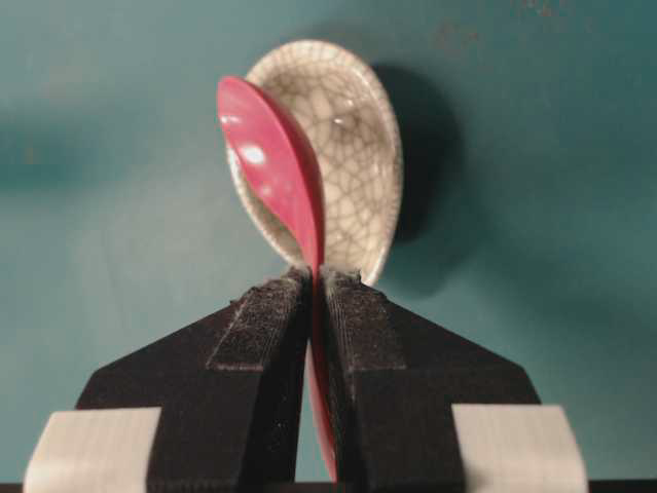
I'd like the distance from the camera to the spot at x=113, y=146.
Roughly 0.308 m
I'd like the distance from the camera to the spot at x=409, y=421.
Roughly 0.079 m
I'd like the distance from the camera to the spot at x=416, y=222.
Roughly 0.250 m
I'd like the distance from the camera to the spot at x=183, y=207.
Roughly 0.291 m
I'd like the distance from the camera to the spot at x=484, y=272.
Roughly 0.239 m
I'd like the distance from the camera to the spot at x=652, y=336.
Roughly 0.217 m
